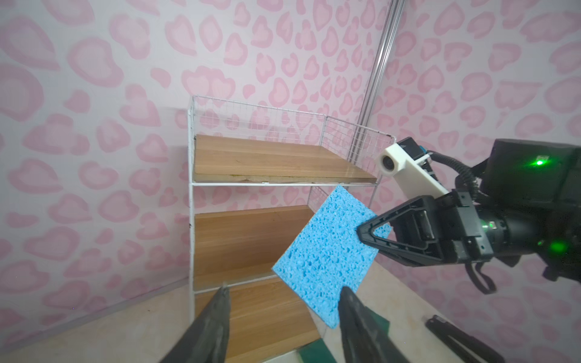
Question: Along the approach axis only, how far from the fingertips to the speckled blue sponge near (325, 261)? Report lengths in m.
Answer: 0.08 m

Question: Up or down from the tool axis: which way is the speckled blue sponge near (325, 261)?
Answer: down

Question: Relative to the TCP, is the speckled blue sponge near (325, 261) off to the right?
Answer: yes

